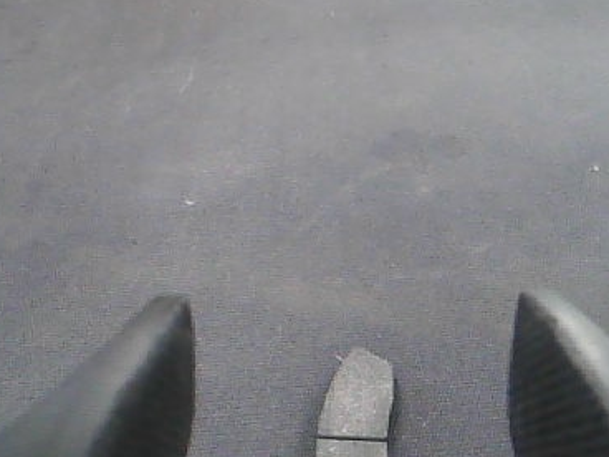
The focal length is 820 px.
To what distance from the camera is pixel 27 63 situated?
28.25 inches

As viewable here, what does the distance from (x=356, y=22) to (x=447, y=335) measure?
15.59 inches

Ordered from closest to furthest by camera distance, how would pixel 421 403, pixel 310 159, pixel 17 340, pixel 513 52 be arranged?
pixel 421 403
pixel 17 340
pixel 310 159
pixel 513 52

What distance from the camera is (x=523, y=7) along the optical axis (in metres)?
0.748

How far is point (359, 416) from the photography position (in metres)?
0.392

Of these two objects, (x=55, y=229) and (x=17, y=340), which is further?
(x=55, y=229)

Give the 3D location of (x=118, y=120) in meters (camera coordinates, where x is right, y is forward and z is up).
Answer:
(-0.143, 0.634, 0.084)

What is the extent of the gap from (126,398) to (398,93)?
0.570m

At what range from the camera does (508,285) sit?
1.527ft

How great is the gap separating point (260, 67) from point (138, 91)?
0.339ft

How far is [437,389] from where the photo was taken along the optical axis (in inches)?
16.35

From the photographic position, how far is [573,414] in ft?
0.315

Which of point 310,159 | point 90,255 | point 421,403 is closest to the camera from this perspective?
point 421,403

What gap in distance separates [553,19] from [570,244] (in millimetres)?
319

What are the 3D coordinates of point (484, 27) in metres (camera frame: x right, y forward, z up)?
(0.163, 0.721, 0.182)

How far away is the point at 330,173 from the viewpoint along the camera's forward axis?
1.843ft

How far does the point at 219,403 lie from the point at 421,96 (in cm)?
31.4

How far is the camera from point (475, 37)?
70.7 centimetres

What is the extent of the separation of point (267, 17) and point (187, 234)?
32.1cm

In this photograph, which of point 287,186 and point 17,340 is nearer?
point 17,340

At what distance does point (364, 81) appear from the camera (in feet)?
2.156

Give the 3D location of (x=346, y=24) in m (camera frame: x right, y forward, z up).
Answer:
(0.039, 0.745, 0.190)

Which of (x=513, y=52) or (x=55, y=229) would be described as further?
(x=513, y=52)
